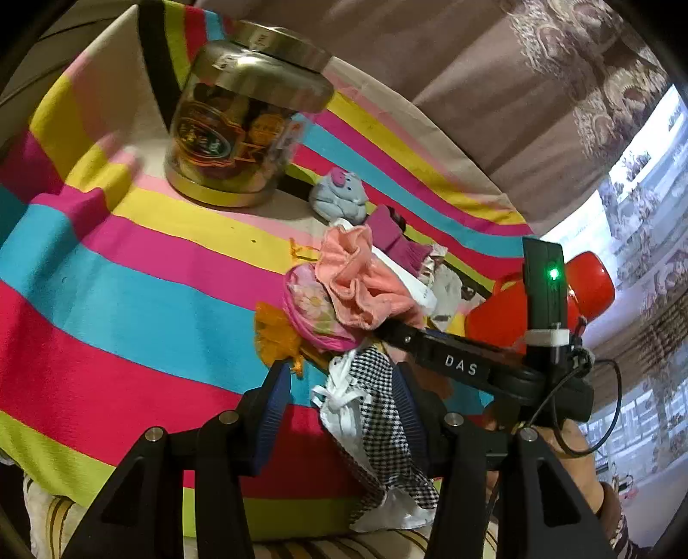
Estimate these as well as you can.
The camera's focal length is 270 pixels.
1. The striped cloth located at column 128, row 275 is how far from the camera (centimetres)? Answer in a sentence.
The distance between the lens and the striped cloth located at column 128, row 275 is 14.4 centimetres.
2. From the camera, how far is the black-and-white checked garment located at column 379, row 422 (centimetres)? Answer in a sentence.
Looking through the camera, the black-and-white checked garment located at column 379, row 422 is about 15.7 centimetres away.
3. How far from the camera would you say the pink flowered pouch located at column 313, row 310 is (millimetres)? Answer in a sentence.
From where the picture was taken, the pink flowered pouch located at column 313, row 310 is about 165 millimetres away.
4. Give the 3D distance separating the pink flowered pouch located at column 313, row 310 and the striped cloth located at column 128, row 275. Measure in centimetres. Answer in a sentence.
The vector from the pink flowered pouch located at column 313, row 310 to the striped cloth located at column 128, row 275 has a length of 13.6 centimetres.
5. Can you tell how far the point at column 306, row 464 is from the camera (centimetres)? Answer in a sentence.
The point at column 306, row 464 sits 14.9 centimetres from the camera.
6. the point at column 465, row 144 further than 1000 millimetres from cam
No.
